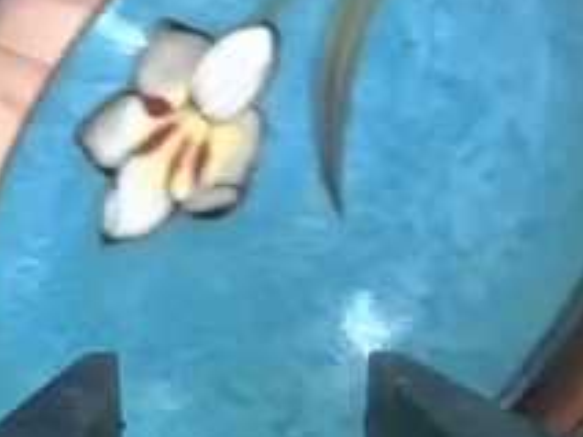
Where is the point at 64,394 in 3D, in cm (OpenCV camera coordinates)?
(-2.3, 1.8, 8.7)

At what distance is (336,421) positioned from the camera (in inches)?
7.06

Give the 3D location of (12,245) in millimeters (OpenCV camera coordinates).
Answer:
(-89, 9, 276)

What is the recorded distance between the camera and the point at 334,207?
0.699ft

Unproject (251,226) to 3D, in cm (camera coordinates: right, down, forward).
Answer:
(-1.1, 0.2, 22.8)

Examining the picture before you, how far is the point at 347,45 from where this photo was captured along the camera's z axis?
236 millimetres

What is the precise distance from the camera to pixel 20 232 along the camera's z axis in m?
0.28

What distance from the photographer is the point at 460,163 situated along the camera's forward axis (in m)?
0.20

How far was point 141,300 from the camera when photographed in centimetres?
24.0

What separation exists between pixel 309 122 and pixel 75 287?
0.09m

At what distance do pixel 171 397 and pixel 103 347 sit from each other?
0.118 ft

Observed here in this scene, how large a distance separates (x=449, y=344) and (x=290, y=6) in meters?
0.12

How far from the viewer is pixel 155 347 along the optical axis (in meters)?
0.23

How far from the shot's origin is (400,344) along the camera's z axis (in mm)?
181

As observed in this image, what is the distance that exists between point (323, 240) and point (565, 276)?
2.56 inches

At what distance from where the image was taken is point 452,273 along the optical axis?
0.594ft

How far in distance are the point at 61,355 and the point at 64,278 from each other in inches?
1.07
